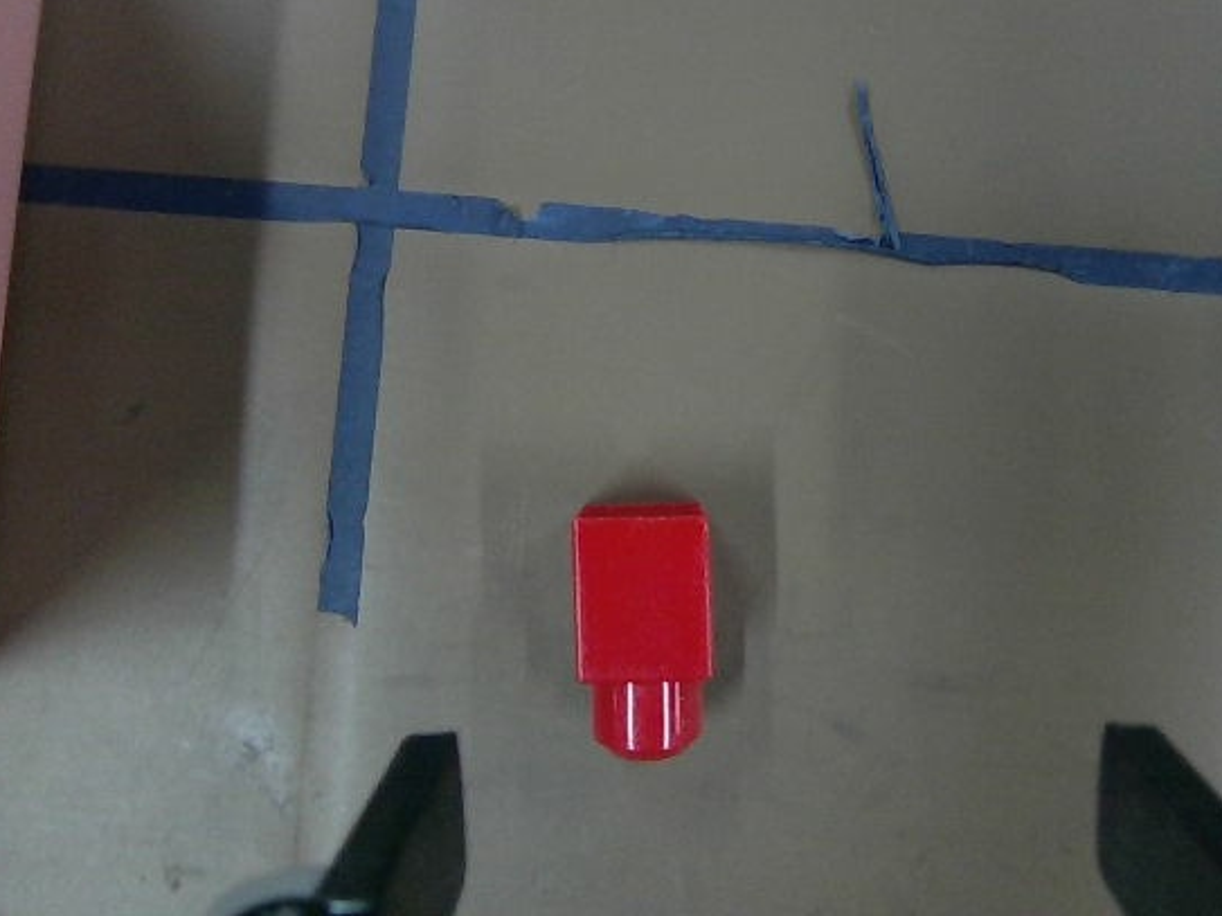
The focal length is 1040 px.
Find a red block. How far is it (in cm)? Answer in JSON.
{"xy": [640, 557], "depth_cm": 23.7}
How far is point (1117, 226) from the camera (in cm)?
27.7
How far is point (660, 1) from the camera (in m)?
0.28
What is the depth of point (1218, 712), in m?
0.27
